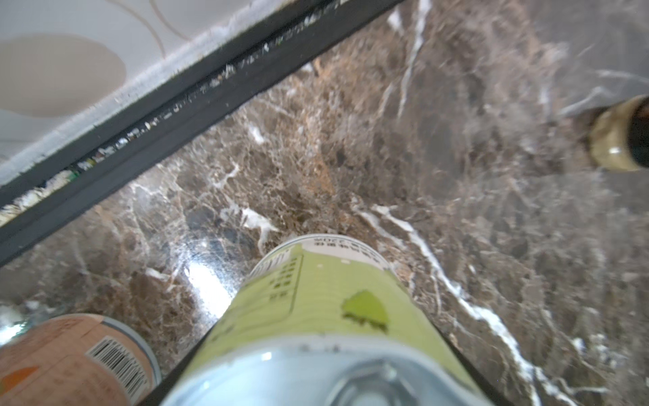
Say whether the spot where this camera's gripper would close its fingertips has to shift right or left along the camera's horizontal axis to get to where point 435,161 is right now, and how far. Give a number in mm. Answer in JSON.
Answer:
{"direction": "right", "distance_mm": 66}

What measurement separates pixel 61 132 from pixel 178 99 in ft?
0.239

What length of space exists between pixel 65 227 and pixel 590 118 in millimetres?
297

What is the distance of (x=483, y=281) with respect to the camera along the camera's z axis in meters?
0.138

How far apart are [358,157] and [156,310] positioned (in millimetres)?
129

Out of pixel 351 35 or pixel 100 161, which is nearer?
pixel 351 35

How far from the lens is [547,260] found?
5.62 inches

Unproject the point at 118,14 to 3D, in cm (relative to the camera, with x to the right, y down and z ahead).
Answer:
(-9.8, -8.6, 11.0)

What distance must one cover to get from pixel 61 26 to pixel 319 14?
0.466ft

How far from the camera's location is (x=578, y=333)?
0.489ft

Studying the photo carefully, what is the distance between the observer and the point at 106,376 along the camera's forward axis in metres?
0.096

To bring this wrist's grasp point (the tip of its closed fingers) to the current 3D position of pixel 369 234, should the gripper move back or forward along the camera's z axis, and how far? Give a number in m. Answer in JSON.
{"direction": "forward", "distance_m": 0.034}

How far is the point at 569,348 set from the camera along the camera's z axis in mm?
149

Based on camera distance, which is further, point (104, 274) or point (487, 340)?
point (487, 340)

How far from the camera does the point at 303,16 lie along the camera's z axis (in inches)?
6.40

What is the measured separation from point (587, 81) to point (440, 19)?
0.331 feet

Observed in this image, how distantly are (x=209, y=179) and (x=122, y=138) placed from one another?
0.313 ft

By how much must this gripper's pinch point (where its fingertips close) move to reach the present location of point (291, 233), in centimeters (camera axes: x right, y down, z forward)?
(-1.5, -3.6, 2.8)

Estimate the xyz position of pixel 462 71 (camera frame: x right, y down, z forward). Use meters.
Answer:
(0.080, -0.070, 0.128)

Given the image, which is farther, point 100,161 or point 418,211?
point 100,161

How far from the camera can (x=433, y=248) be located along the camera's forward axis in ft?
0.436

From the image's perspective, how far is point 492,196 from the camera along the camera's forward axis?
135mm

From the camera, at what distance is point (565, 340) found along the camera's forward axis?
148mm

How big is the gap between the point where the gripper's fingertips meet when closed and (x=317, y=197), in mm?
61

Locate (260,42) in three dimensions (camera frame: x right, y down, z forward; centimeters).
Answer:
(-4.3, -10.7, 16.0)
